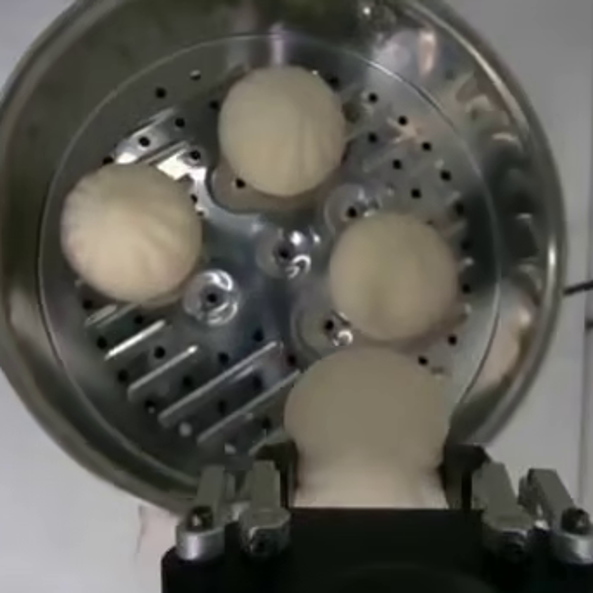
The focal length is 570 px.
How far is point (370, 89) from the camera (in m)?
0.371
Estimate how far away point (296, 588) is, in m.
0.135
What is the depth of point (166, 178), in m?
0.311
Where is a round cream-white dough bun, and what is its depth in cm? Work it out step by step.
Pixel: (284, 125)
Edge pixels: (281, 66), (281, 196)
Apparent size = 196 − 66 = 130 px
Real size ≈ 7.3 cm
Depth = focal length × real size ÷ apparent size = 570 × 7.3 ÷ 130 = 32.0 cm
